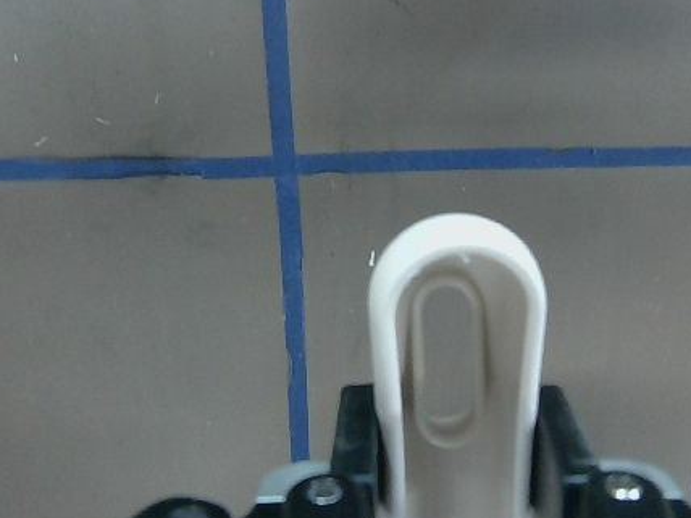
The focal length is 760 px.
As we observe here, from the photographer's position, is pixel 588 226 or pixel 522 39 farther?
pixel 588 226

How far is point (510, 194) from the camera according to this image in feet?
1.164

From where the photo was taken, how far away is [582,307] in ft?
1.257

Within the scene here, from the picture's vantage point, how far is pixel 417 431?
15.6 centimetres

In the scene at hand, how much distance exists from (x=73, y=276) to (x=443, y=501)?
24.9cm

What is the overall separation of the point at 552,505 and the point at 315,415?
27.9 centimetres

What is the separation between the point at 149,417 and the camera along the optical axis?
0.395 metres

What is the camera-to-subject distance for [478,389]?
6.00 inches

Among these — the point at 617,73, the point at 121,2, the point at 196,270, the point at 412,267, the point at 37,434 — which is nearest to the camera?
the point at 412,267

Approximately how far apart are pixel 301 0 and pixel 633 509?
26.2 cm

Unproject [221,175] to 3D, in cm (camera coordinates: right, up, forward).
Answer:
(-5.5, 3.8, 34.3)

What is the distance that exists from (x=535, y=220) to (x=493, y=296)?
23.3 cm

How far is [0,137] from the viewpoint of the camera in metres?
0.331

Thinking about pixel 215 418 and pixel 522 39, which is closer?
pixel 522 39

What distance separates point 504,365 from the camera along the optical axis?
14.2 centimetres

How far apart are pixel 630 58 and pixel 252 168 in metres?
0.178

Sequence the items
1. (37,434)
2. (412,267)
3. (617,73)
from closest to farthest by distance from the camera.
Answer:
(412,267) → (617,73) → (37,434)

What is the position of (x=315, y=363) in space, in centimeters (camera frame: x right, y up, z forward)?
(-1.5, -5.3, 38.8)

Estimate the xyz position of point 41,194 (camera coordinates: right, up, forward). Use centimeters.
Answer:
(-13.4, 2.9, 34.2)

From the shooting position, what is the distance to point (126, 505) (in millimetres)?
418

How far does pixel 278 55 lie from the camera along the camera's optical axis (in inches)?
12.69

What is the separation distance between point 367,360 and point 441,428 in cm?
23.0

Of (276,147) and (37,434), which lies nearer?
(276,147)
